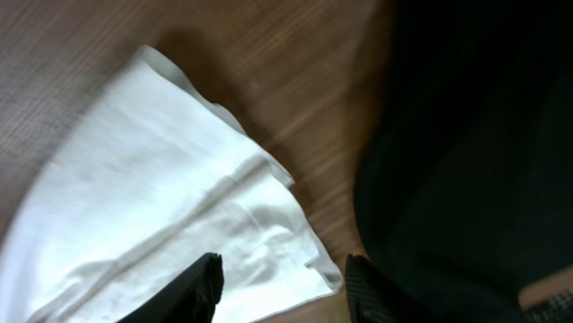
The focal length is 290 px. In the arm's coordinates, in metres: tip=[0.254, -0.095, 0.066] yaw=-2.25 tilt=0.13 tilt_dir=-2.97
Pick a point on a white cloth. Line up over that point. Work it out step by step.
White cloth: pixel (159, 191)
Going straight down, the gripper lands at: (270, 157)
Gap right in the image ≈ -0.062 m
Gap up in the image ≈ -0.018 m
Image right, in the arm's axes = (cos(yaw), sin(yaw)) = (cos(-2.25), sin(-2.25)) = (-0.628, -0.778)
Image up, in the arm's axes = (-sin(yaw), cos(yaw)) = (0.778, -0.628)
Move = gap right · image right + gap up · image up = -0.062 · (-0.628, -0.778) + (-0.018) · (0.778, -0.628) = (0.025, 0.060) m
Goal = tip + move = (0.254, -0.095) + (0.025, 0.060) = (0.279, -0.035) m
Length of the move = √(0.025² + 0.060²) = 0.065 m
Lined up before moving (within 0.02 m)? 0.065 ≥ 0.02, so no
